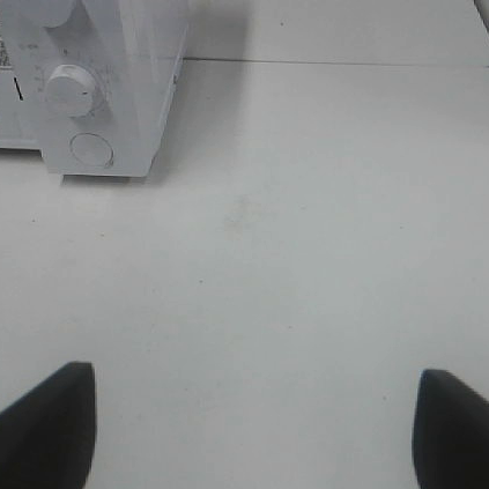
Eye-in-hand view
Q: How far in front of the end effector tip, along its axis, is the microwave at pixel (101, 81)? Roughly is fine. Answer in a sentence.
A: That'd be 377 mm.
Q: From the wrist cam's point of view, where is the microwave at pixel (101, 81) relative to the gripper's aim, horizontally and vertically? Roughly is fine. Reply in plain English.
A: 118 mm left and 38 mm up to line up with the microwave at pixel (101, 81).
